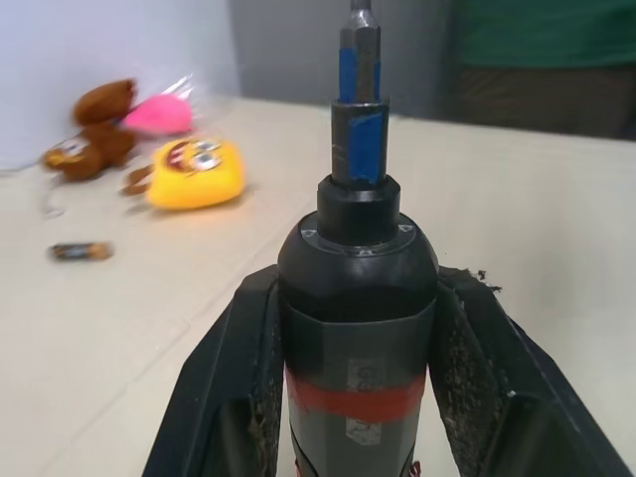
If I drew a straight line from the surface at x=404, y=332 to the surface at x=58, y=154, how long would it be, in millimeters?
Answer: approx 492 mm
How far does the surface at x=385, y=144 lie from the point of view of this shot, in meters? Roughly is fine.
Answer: It's roughly 0.07 m from the lens.
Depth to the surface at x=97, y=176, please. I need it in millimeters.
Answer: I'd say 465 mm.
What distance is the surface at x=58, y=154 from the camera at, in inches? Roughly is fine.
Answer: 17 in, roughly.
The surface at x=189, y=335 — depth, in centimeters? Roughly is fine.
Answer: Depth: 26 cm.
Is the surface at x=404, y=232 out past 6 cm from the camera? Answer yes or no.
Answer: yes
